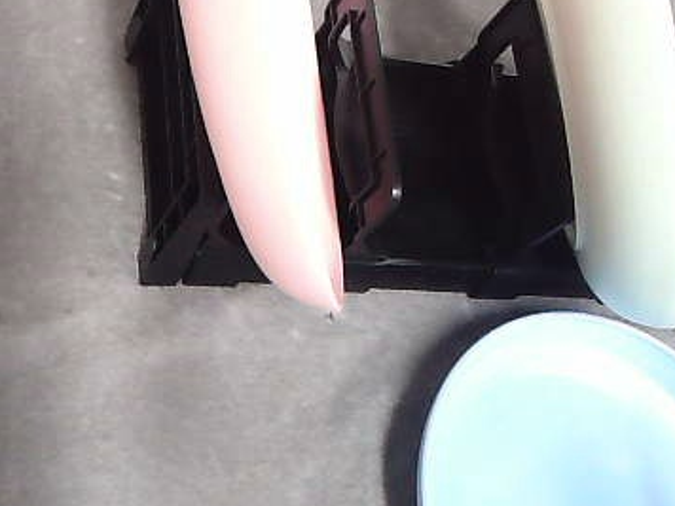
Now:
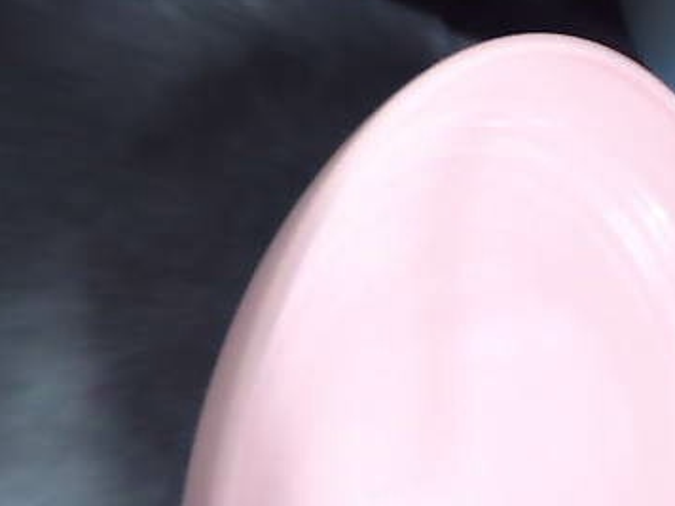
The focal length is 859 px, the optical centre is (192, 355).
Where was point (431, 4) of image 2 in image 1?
[457, 287]
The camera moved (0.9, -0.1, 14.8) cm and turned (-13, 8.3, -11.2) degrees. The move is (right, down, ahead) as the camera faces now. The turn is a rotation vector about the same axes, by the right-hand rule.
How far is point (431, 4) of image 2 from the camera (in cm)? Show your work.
In image 1: (457, 287)
Lens distortion: small
Corrected for the turn = (457, 287) rotated by (13, -8.3, 11.2) degrees = (360, 133)
Disparity in y = 133 - 4 = 129 px
Pixels from centre = 133 - 355 = -222 px
Depth = (focal length * move down - pixels from centre * move ahead) / disparity = (859 * (-0.1) - (-222) * 14.8) / 129 = (-85.9 - (-3285.6)) / 129 = 3199.7 / 129 = 24.8 cm
